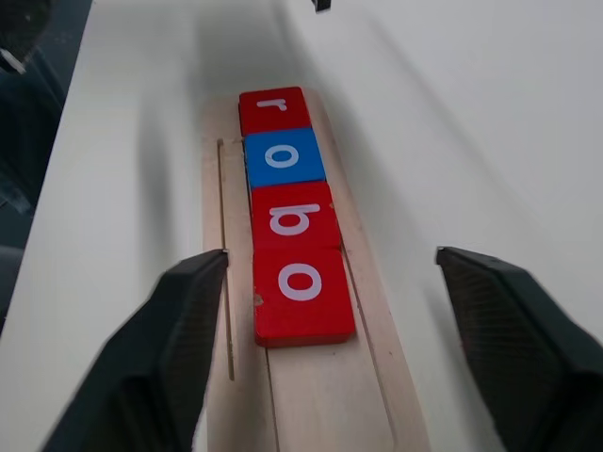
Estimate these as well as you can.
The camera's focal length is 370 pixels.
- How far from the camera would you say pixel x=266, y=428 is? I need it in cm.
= 10.8
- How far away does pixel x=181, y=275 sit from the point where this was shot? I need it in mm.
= 80
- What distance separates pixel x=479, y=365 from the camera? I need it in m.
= 0.085
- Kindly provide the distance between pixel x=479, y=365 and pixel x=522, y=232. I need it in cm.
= 9.0
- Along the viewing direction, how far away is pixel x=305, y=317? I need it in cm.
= 11.7
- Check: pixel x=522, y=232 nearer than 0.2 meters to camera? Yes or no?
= yes
